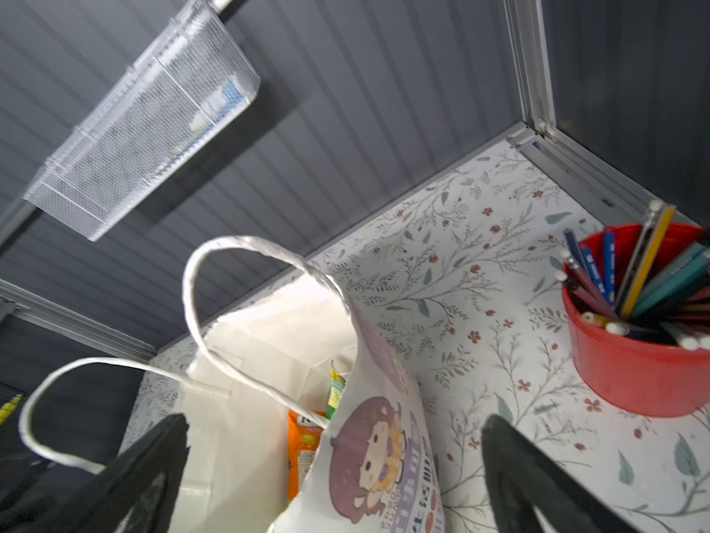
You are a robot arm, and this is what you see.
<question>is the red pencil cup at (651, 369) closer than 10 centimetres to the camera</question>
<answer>no</answer>
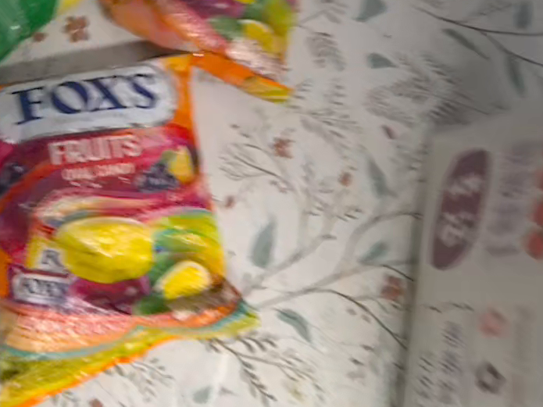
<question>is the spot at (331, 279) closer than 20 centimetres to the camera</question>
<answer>no</answer>
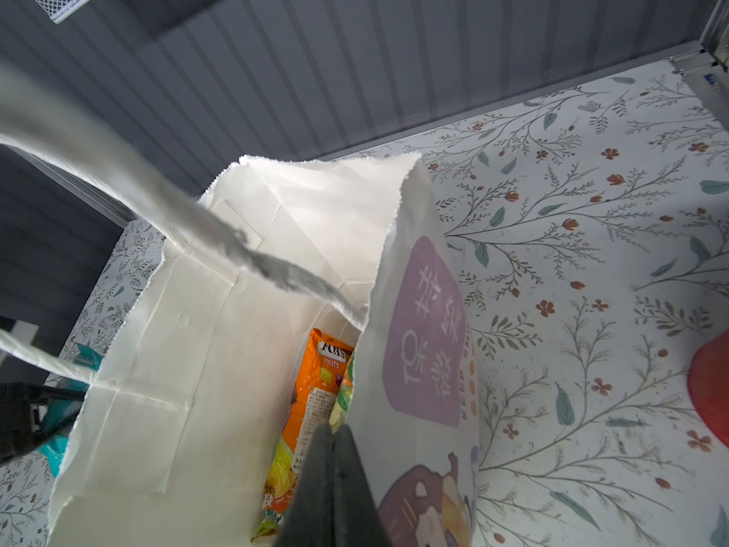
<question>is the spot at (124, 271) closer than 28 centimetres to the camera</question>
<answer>no</answer>
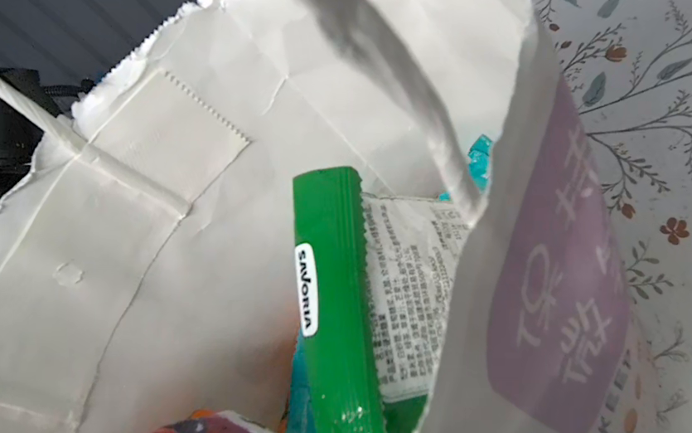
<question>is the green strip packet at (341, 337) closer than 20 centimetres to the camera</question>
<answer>yes</answer>
